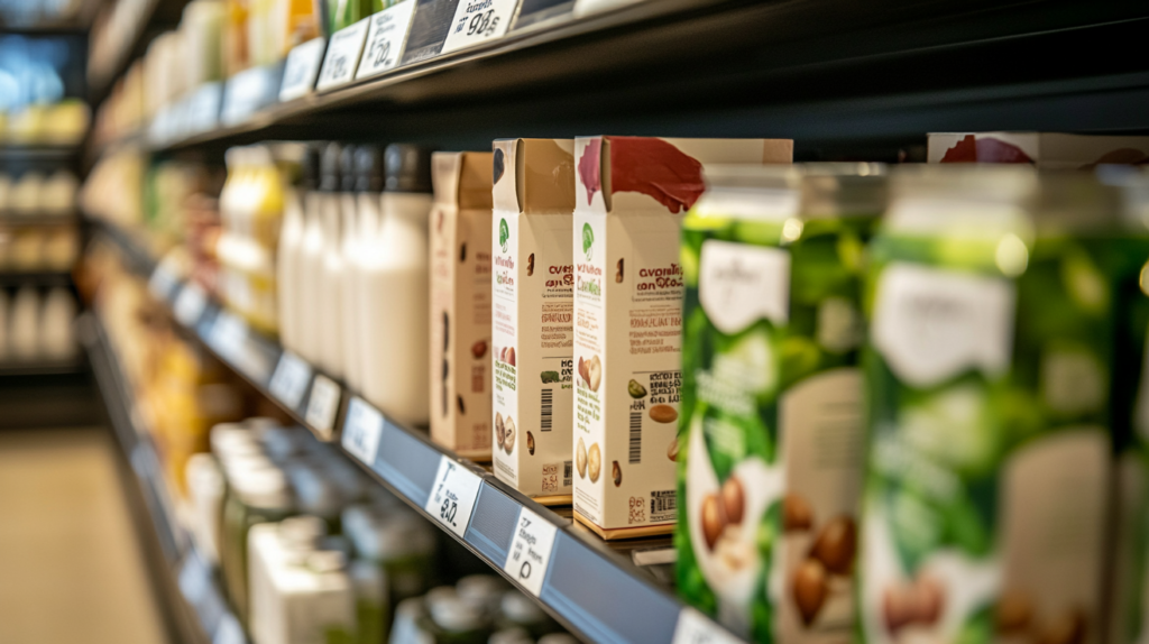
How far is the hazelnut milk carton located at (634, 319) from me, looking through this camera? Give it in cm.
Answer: 81.1 centimeters
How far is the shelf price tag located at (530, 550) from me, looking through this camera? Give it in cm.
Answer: 85.1 centimeters
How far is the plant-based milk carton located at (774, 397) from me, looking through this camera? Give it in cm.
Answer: 65.5 centimeters
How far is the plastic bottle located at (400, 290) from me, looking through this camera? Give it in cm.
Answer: 115.7 centimeters
